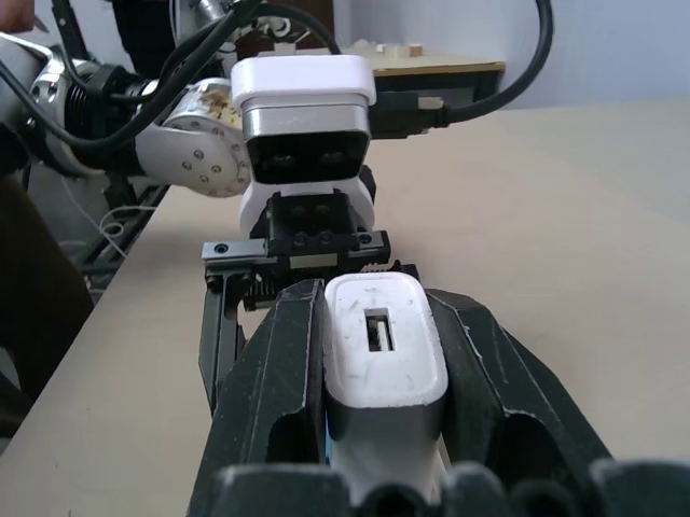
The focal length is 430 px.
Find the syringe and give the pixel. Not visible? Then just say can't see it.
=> can't see it
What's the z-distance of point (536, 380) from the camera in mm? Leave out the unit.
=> 63
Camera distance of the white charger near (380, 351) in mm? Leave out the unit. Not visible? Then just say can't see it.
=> 79
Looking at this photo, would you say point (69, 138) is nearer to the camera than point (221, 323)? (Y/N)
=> N
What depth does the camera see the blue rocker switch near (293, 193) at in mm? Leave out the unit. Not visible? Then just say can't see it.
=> can't see it
